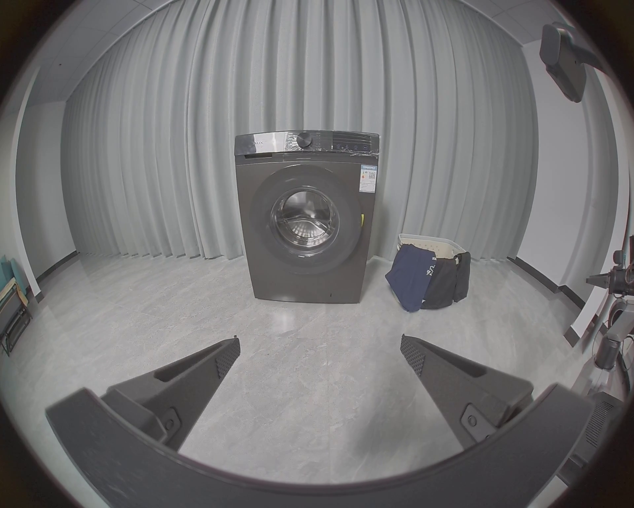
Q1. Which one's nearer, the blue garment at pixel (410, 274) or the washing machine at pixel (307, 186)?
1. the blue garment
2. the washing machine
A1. 2. the washing machine

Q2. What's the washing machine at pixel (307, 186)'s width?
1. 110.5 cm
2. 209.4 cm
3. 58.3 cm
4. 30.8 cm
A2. 3. 58.3 cm

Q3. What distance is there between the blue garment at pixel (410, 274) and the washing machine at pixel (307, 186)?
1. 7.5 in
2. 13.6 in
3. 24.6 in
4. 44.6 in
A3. 3. 24.6 in

